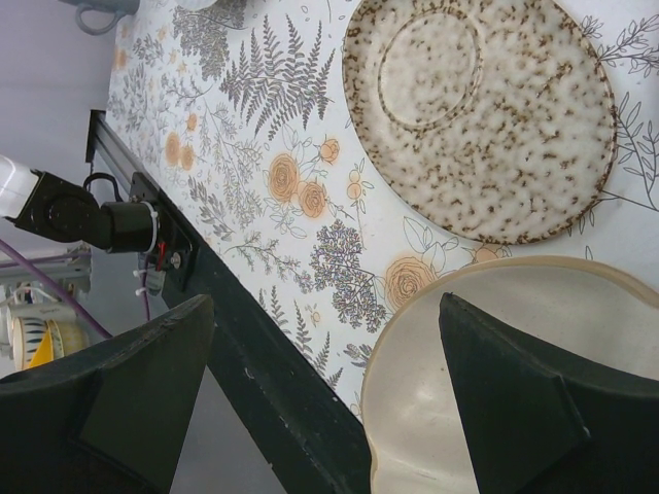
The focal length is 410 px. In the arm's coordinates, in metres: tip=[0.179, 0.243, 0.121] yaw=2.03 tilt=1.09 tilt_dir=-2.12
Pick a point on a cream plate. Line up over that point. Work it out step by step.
Cream plate: at (587, 308)
Going straight down, the gripper lands at: (429, 288)
Gap right in the picture ≈ 0.065 m
Gap up in the picture ≈ -0.004 m
Picture right, in the arm's axes = (cos(yaw), sin(yaw)) = (cos(2.03), sin(2.03)) = (-0.443, 0.896)
Picture up, in the arm's axes = (-sin(yaw), cos(yaw)) = (-0.896, -0.443)
Move = gap right × picture right + gap up × picture up = 0.065 × (-0.443, 0.896) + (-0.004) × (-0.896, -0.443) = (-0.025, 0.060) m
Goal = tip + move = (0.179, 0.243) + (-0.025, 0.060) = (0.154, 0.303) m
Length of the move = √((-0.025)² + 0.060²) = 0.065 m
Lined up before the move (within 0.02 m)? 0.065 ≥ 0.02, so no
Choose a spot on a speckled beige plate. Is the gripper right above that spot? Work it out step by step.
Speckled beige plate: at (481, 98)
Going straight down, the gripper lands at: (429, 288)
Gap right in the picture ≈ 0.012 m
Gap up in the picture ≈ 0.097 m
Picture right, in the arm's axes = (cos(yaw), sin(yaw)) = (cos(2.03), sin(2.03)) = (-0.443, 0.896)
Picture up, in the arm's axes = (-sin(yaw), cos(yaw)) = (-0.896, -0.443)
Move = gap right × picture right + gap up × picture up = 0.012 × (-0.443, 0.896) + 0.097 × (-0.896, -0.443) = (-0.092, -0.032) m
Goal = tip + move = (0.179, 0.243) + (-0.092, -0.032) = (0.087, 0.211) m
Length of the move = √((-0.092)² + (-0.032)²) = 0.097 m
Lined up (within 0.02 m)? 0.097 ≥ 0.02, so no
